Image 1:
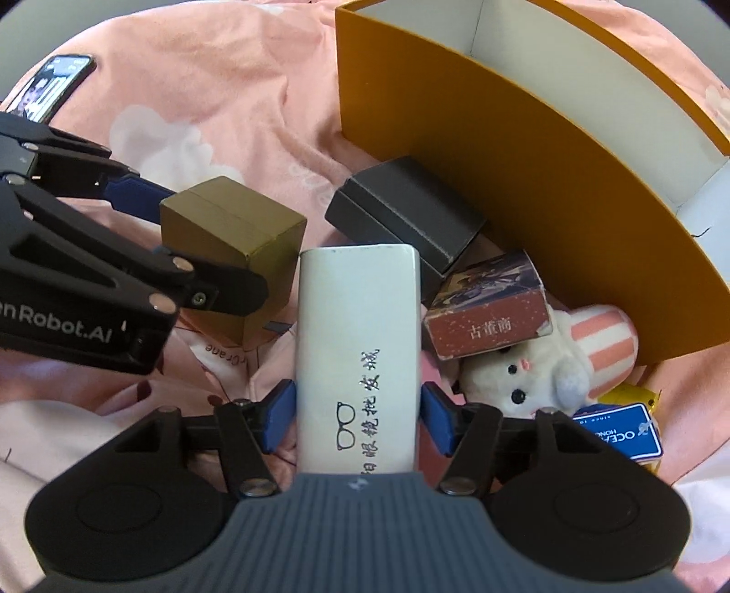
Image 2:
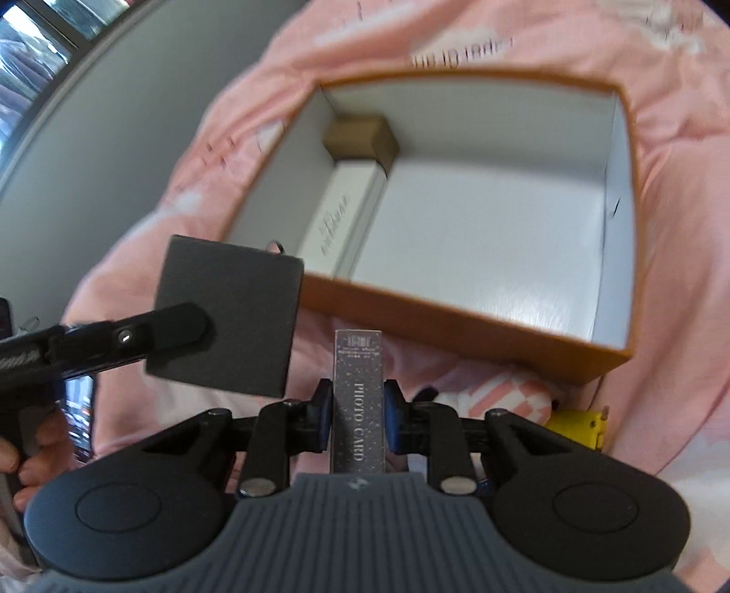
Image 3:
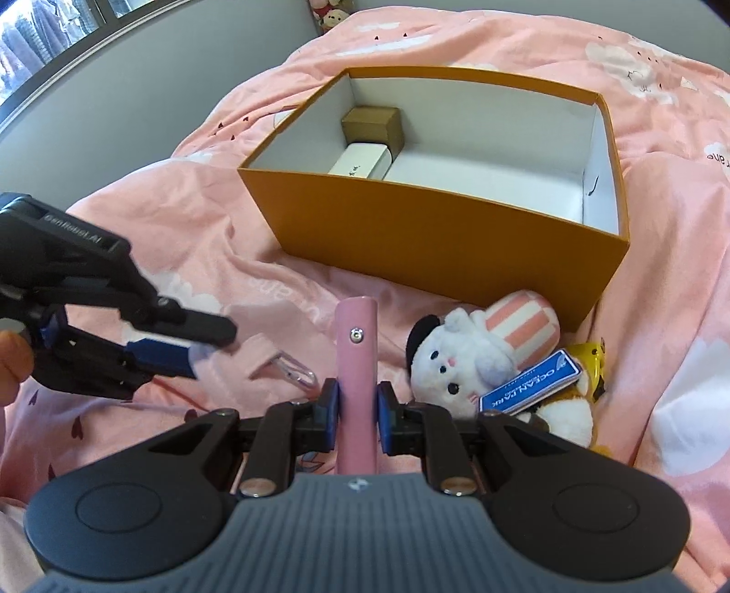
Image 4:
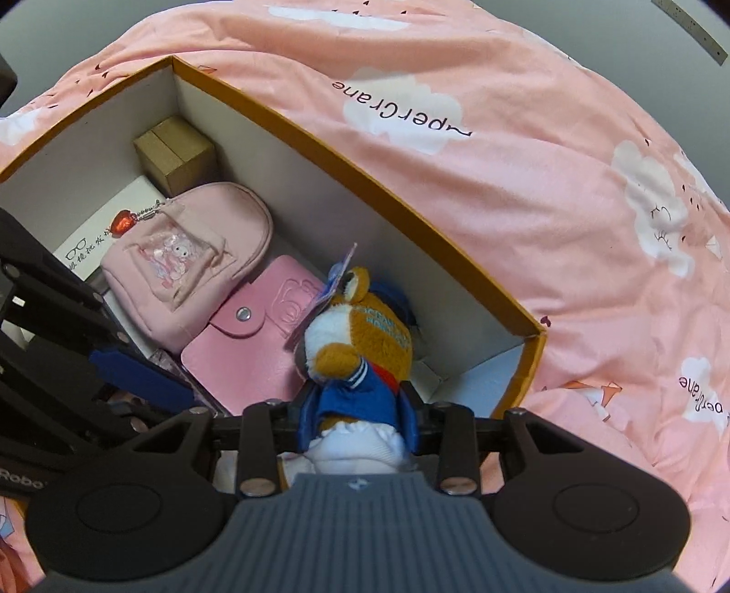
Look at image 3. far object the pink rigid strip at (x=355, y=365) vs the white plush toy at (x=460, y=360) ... the white plush toy
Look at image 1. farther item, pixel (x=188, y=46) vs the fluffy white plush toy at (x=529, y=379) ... pixel (x=188, y=46)
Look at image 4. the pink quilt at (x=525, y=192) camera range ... 247 mm
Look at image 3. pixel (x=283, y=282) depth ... 302 mm
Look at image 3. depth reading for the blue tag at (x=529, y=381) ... 167 mm
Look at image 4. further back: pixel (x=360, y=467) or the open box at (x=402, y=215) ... the open box at (x=402, y=215)
